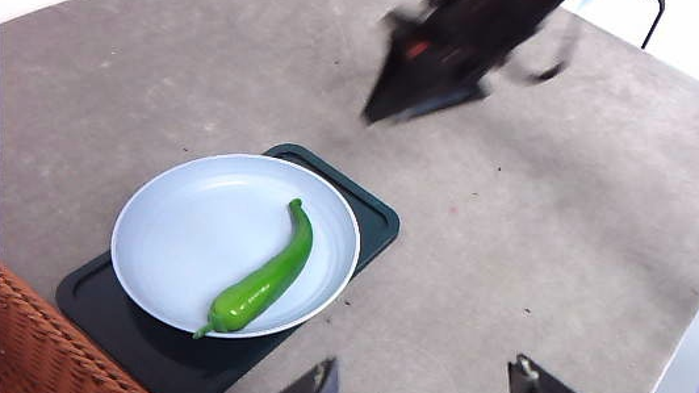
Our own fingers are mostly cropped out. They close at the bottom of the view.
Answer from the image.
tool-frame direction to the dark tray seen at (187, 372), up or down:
down
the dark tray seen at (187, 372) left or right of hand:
left
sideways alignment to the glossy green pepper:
14.0cm to the left
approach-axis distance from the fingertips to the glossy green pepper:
31.5cm
